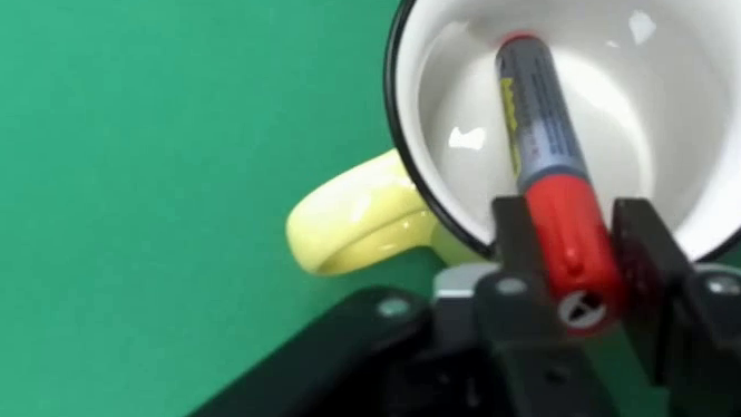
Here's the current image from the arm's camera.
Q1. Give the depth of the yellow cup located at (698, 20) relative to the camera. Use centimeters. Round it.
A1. ~19 cm

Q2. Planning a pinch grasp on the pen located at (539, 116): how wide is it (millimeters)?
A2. ~14 mm

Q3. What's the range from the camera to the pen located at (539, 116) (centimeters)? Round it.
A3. ~18 cm

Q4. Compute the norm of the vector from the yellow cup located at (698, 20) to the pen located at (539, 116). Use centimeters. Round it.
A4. ~4 cm

